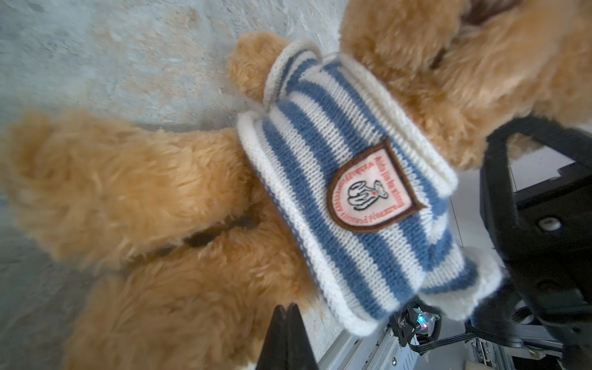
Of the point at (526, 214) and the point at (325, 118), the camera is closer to the point at (325, 118).
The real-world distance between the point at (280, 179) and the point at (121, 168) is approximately 0.062 meters.
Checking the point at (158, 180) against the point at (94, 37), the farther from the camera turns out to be the point at (94, 37).
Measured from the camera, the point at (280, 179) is 0.095 meters away.
